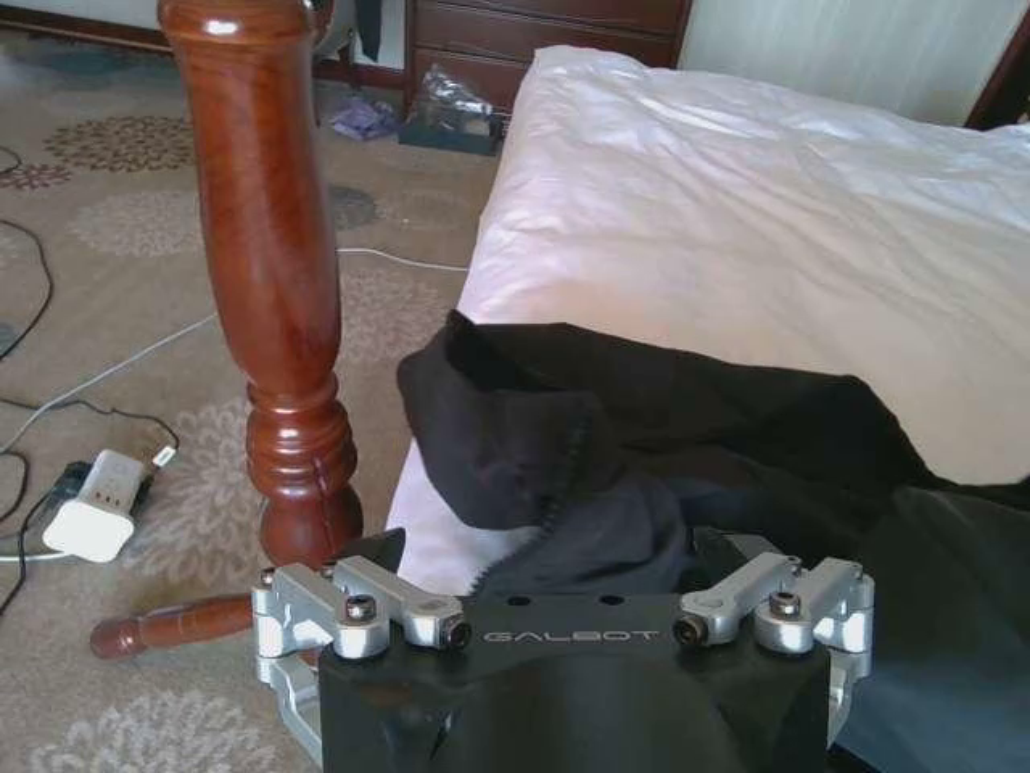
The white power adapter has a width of 9.9 cm.
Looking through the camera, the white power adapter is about 95.9 cm away.
